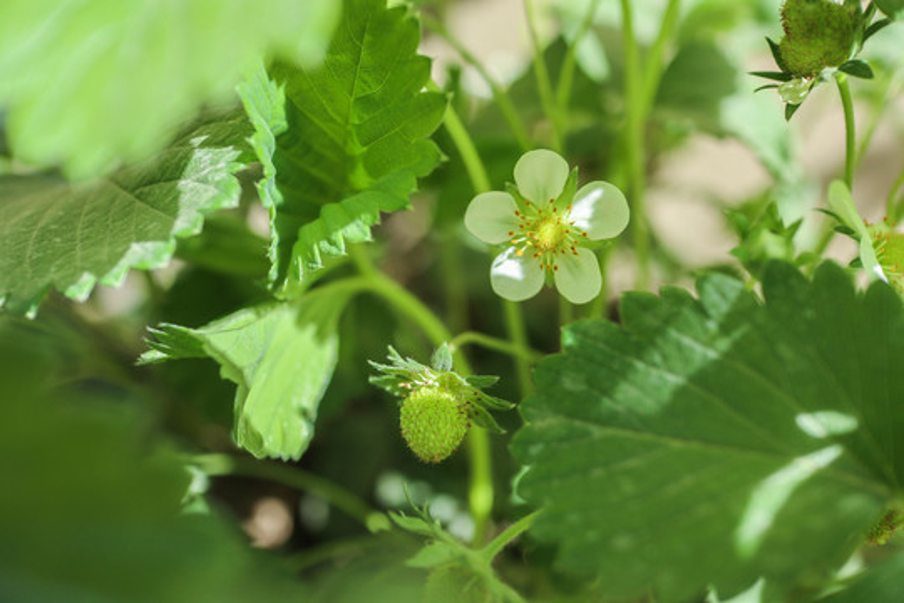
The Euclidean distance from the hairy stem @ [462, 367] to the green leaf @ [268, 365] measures 35 millimetres.
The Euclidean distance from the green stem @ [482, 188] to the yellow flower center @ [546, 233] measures 18 millimetres.
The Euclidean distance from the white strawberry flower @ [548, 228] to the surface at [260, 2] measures 66 millimetres.
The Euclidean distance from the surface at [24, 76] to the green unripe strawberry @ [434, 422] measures 73 millimetres.
